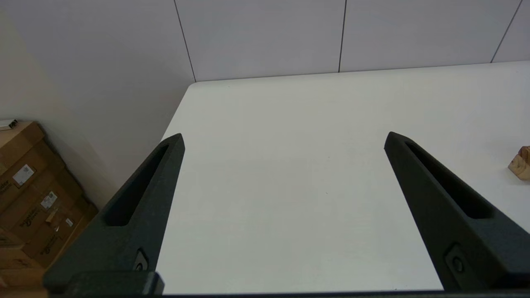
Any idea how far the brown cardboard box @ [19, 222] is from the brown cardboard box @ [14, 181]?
around 13.5cm
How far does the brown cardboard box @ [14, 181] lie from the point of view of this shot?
around 84.3cm
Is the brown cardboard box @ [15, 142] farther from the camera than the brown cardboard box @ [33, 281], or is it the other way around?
the brown cardboard box @ [33, 281]
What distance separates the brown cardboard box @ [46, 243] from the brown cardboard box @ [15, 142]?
around 38.5cm
